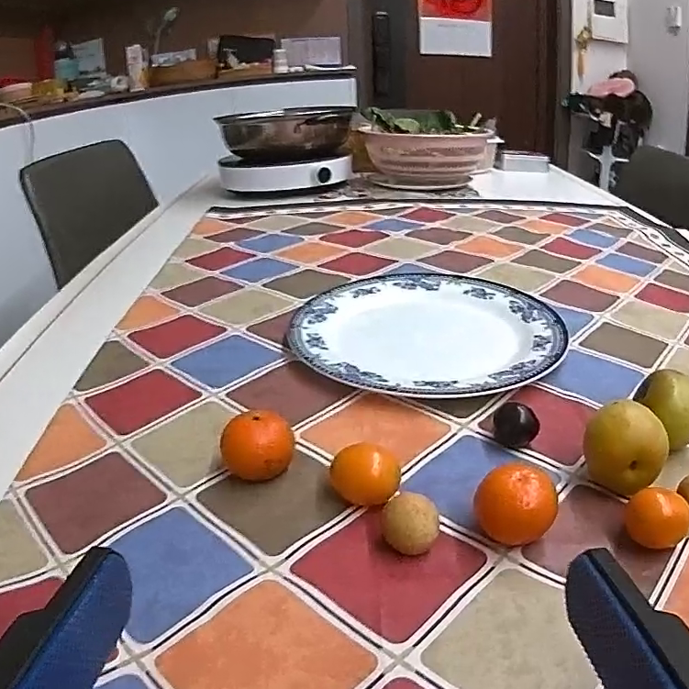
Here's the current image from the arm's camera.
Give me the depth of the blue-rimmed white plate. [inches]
17.4 inches
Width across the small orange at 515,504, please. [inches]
1.5 inches
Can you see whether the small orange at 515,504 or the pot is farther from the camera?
the pot
